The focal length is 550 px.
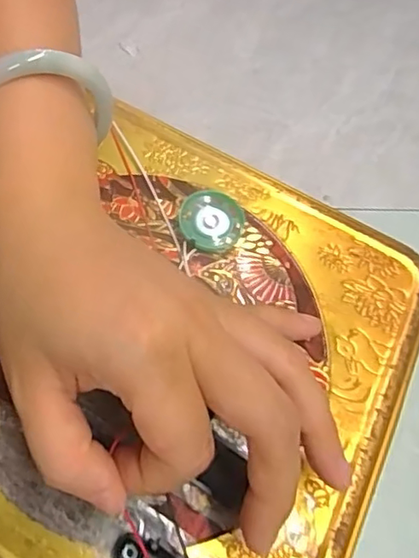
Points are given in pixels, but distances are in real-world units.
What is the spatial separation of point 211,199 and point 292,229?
3.9 centimetres

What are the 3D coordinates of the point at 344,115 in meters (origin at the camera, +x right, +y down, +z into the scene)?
(0.071, -0.090, 0.302)

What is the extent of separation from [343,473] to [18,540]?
0.355 ft

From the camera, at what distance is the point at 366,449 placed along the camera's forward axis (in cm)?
22.5

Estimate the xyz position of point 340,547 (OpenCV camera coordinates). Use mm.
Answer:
(41, 86, 211)

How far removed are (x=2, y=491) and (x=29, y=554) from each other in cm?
2.1

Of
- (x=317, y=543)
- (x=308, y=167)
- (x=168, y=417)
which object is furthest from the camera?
(x=308, y=167)

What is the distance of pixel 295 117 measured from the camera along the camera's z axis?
29.6 centimetres

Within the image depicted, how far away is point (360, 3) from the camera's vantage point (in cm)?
33.8

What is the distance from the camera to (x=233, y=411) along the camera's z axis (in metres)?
0.171

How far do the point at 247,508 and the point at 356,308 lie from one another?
3.90 inches

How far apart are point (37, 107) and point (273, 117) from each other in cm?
13.9

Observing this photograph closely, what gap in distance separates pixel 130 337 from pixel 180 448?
0.111ft

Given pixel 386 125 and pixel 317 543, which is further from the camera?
pixel 386 125

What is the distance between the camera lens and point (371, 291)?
25.1cm

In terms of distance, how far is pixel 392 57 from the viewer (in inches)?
12.76

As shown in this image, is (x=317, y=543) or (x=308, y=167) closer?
(x=317, y=543)

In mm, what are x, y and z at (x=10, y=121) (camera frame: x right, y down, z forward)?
(-75, -59, 193)

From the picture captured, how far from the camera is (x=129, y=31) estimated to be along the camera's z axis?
0.303 metres

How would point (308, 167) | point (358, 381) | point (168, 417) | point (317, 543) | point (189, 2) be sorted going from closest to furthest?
1. point (168, 417)
2. point (317, 543)
3. point (358, 381)
4. point (308, 167)
5. point (189, 2)

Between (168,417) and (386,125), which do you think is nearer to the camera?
(168,417)

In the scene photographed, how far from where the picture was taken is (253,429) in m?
0.170

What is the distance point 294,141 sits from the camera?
0.292 meters
